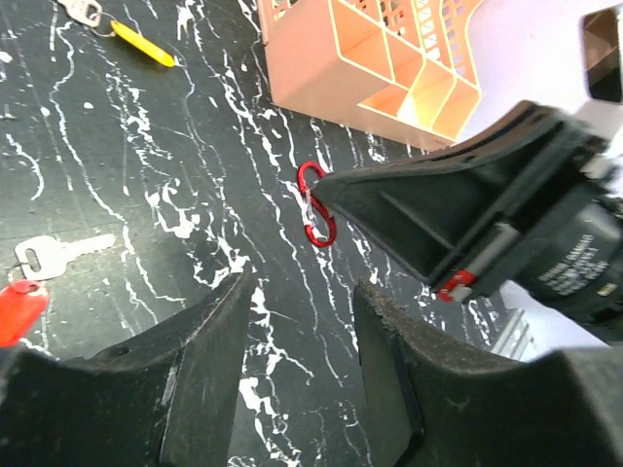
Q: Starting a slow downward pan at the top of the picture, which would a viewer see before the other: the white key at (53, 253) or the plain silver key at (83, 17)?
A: the plain silver key
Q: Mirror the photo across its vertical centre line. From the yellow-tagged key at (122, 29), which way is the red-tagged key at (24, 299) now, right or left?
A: right
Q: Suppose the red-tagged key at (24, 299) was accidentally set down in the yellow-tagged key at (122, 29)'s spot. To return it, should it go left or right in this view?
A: left
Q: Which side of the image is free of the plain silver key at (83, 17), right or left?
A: right
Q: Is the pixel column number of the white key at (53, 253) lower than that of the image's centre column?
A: yes
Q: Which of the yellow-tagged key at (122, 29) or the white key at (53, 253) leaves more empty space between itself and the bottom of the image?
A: the yellow-tagged key
